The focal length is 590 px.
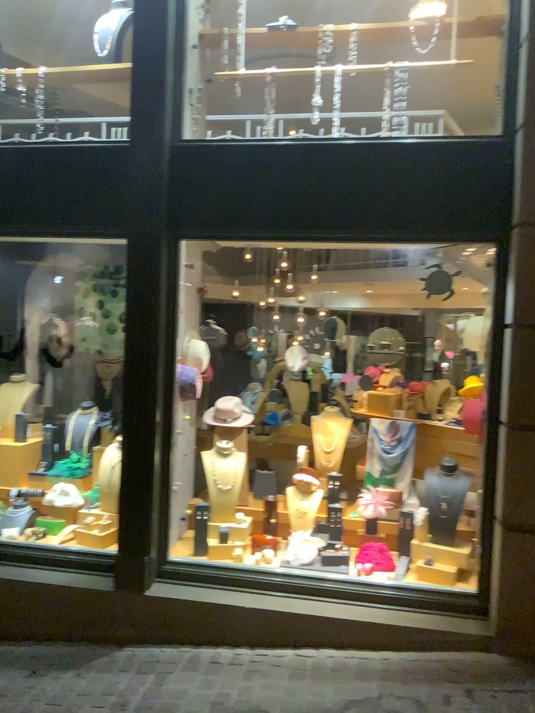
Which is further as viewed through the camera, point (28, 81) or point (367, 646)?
point (28, 81)

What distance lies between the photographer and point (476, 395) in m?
3.26

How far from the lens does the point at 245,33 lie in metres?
3.65

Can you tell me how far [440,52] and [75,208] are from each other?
2.25 m

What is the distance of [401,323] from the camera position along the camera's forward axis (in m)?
3.11

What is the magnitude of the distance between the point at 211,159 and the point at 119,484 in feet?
5.98

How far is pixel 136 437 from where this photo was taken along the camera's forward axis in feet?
10.5

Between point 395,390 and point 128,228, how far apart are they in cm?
169

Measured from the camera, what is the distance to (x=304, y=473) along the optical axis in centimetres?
383

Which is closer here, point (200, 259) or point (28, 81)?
point (28, 81)

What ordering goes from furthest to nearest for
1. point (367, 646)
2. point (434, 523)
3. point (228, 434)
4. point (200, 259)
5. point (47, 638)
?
point (200, 259), point (228, 434), point (434, 523), point (47, 638), point (367, 646)

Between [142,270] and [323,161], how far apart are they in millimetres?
1114

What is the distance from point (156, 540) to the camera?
3283mm

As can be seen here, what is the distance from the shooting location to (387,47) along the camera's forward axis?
3.49 metres

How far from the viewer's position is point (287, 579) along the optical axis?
3.16 m

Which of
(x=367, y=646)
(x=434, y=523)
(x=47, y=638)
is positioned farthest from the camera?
(x=434, y=523)

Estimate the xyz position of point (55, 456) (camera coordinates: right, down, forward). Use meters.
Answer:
(-1.53, 0.78, 4.30)

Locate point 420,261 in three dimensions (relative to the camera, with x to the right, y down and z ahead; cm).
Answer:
(80, -45, 309)

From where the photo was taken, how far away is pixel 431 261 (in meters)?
3.09

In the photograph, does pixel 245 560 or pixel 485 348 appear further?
pixel 245 560

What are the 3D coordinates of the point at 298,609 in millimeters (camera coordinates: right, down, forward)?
(162, 1330, 3020)

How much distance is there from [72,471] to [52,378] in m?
0.89

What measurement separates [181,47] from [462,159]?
1580mm
